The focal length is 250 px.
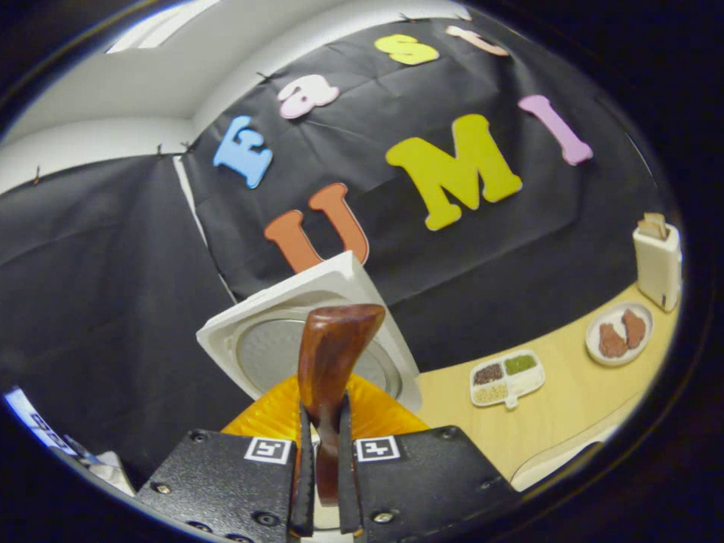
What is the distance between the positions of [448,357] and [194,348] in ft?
2.813

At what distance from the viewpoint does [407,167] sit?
0.628 meters

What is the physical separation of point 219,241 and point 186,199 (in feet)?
1.015

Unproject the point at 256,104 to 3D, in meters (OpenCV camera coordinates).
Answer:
(-0.381, -0.783, 0.691)

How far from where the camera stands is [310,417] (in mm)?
91

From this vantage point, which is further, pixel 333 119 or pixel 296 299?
pixel 333 119

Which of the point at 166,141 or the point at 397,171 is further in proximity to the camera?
the point at 166,141

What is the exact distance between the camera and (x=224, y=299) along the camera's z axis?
2.649 ft

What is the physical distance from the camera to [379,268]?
2.342ft

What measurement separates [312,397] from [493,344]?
29.68 inches

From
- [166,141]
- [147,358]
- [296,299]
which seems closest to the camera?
[296,299]

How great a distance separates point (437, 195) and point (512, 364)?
530 millimetres

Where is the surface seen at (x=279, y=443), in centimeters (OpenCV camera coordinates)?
(-2.5, 6.7, 5.9)

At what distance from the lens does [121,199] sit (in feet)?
1.827

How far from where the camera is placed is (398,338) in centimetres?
18.3

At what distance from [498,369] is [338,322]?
21.87 inches

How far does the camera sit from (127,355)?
0.455 m

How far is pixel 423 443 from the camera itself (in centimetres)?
6.2

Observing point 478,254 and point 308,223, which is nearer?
point 478,254

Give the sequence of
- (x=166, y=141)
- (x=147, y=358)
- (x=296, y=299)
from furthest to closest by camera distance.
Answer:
1. (x=166, y=141)
2. (x=147, y=358)
3. (x=296, y=299)

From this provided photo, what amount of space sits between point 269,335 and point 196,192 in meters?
1.002

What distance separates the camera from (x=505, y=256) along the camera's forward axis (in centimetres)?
62.0

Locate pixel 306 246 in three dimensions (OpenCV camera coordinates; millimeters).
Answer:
(-172, -88, 744)
